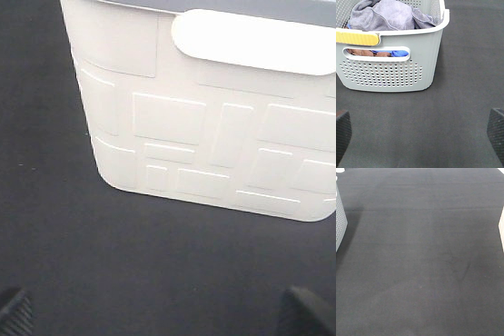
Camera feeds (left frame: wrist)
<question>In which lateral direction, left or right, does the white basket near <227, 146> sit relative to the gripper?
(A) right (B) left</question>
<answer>(A)</answer>
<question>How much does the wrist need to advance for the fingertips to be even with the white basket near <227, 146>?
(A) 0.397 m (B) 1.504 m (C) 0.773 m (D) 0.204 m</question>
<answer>(D)</answer>
